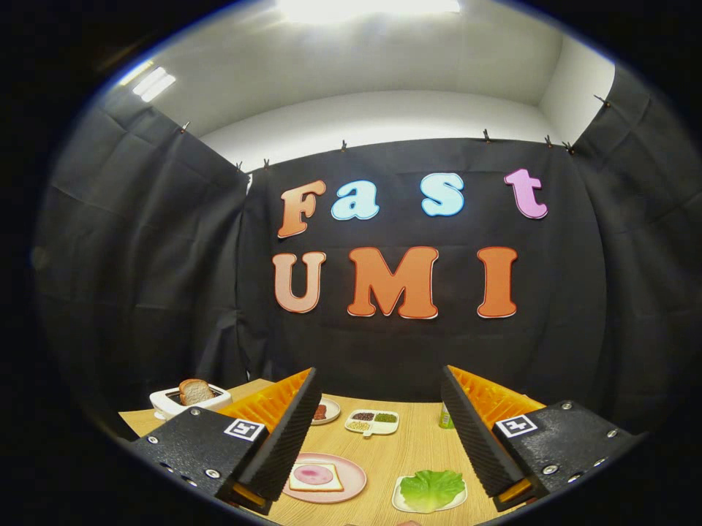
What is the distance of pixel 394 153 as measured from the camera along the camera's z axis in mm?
1219

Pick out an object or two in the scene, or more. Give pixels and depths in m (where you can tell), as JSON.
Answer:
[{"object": "pink plate", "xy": [351, 487]}, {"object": "small white tray", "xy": [402, 502]}, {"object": "bench", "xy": [411, 449], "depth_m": 0.395}]

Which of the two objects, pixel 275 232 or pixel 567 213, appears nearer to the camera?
pixel 567 213

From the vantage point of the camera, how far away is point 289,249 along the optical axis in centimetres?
122.2

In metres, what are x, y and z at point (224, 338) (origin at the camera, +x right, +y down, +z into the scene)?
(-0.689, 0.444, 1.092)

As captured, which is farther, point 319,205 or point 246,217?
point 246,217

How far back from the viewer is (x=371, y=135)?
1.697 meters

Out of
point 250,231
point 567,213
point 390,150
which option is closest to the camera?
point 567,213

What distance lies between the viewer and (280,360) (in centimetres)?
112.1

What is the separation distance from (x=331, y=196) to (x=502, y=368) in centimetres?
122.5

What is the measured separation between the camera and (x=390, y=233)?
40.52 inches

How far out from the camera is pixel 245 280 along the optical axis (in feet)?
4.166

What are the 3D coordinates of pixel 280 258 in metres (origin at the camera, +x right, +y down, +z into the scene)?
(-0.369, -0.030, 1.217)

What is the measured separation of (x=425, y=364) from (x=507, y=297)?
17.08 inches

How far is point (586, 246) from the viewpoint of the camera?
66.7 cm

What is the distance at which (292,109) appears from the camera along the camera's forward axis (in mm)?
2300

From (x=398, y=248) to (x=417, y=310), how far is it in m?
0.312

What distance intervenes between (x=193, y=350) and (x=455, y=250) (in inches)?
53.36
